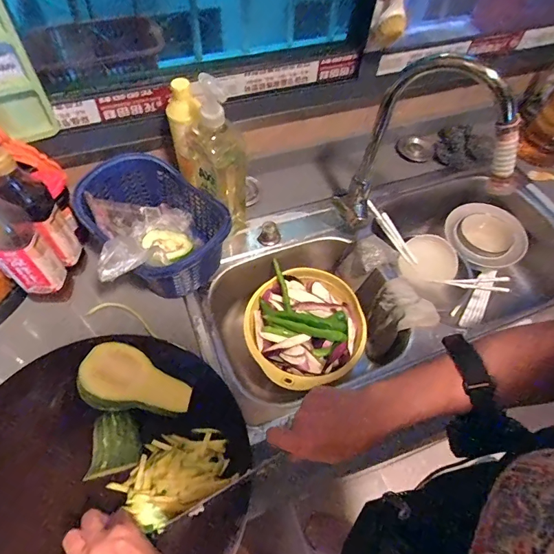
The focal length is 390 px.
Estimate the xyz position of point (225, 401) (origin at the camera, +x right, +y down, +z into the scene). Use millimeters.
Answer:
(-76, 185, 582)

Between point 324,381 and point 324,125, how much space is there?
49.3 centimetres

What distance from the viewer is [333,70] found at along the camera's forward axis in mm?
718

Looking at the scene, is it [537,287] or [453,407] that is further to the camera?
[537,287]

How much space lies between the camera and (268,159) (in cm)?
80.6

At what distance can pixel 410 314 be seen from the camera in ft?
2.23

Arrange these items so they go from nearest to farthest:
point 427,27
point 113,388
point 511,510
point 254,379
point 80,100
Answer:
point 511,510, point 113,388, point 80,100, point 254,379, point 427,27

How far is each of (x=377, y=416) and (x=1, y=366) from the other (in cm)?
74.8

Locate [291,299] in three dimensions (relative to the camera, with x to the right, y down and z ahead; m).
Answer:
(0.028, 0.045, 0.781)

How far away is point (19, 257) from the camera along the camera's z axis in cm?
54.7

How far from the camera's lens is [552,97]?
0.79 meters

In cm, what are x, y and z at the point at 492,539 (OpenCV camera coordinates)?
(13.7, 16.8, 25.0)

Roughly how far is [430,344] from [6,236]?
0.66 m

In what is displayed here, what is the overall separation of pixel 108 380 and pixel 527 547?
1.446 feet

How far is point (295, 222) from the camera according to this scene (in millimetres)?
776

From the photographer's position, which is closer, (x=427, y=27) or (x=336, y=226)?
(x=336, y=226)

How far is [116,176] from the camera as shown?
0.70 meters

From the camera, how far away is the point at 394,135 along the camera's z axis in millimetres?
857

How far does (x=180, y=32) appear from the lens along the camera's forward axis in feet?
2.53

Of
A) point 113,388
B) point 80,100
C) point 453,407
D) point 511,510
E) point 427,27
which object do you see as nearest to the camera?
point 511,510

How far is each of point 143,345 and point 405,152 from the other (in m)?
0.67

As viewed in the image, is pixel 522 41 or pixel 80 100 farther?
pixel 522 41

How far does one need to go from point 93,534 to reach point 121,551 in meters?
0.04
